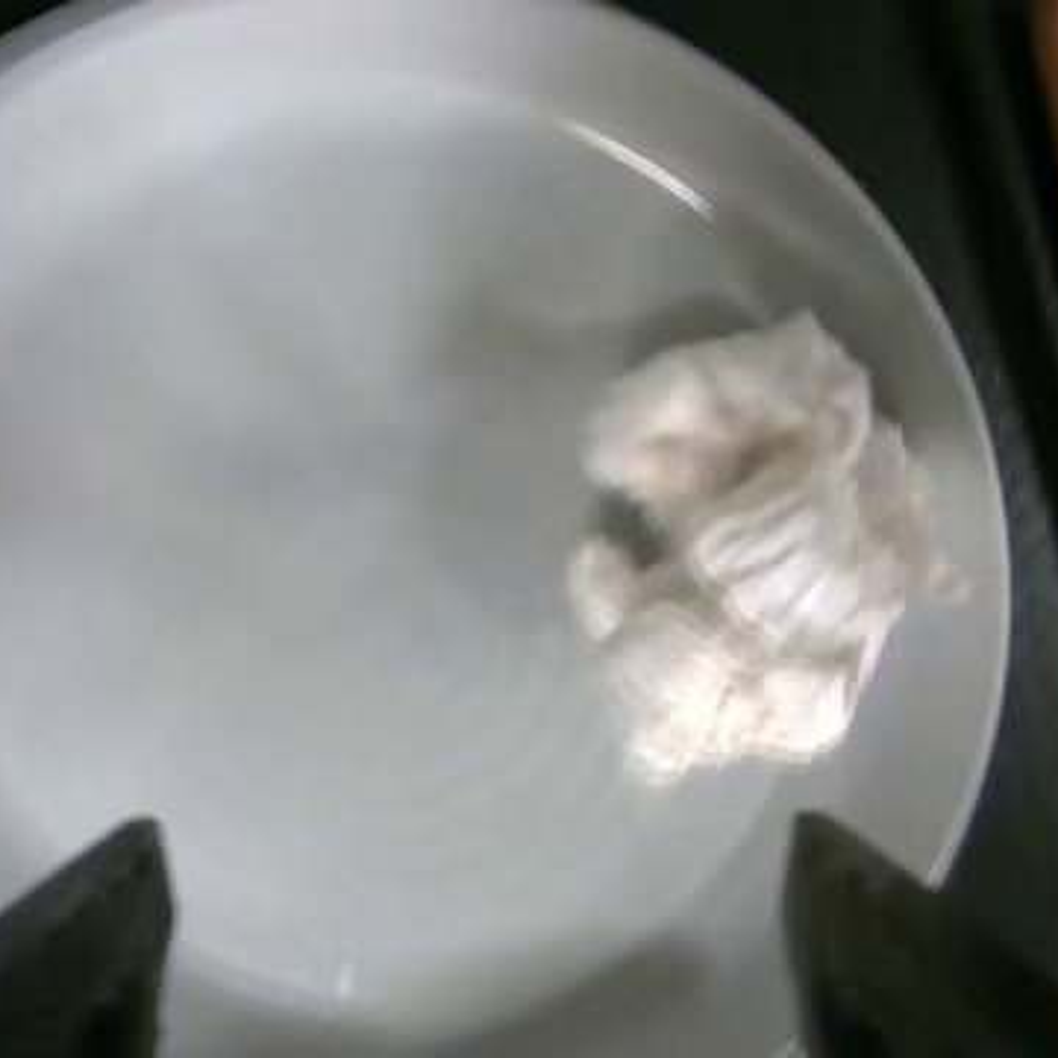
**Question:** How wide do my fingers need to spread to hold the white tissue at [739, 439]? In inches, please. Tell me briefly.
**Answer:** A grasp on the white tissue at [739, 439] requires a jaw opening of about 2.3 in.

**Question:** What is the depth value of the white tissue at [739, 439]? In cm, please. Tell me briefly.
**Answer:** The distance between the lens and the white tissue at [739, 439] is 15.3 cm.

